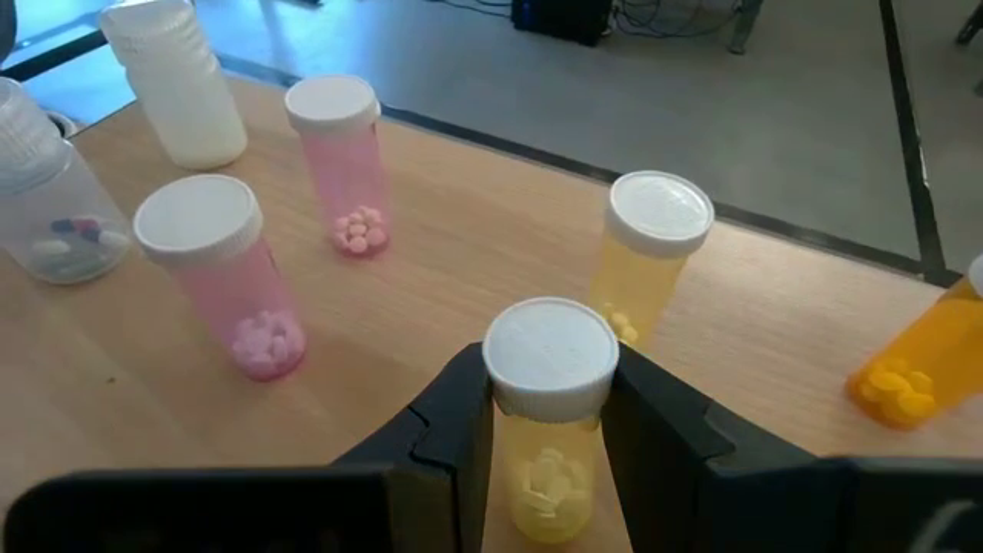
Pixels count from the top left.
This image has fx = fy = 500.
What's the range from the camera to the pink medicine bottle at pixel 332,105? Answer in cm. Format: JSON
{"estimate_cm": 14.6}
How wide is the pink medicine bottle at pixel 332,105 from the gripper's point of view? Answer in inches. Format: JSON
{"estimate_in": 0.9}
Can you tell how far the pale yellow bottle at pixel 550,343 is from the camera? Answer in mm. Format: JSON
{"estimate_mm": 93}
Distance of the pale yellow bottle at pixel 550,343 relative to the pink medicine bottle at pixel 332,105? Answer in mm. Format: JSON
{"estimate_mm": 101}
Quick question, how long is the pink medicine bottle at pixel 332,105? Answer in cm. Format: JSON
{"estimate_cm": 6.4}
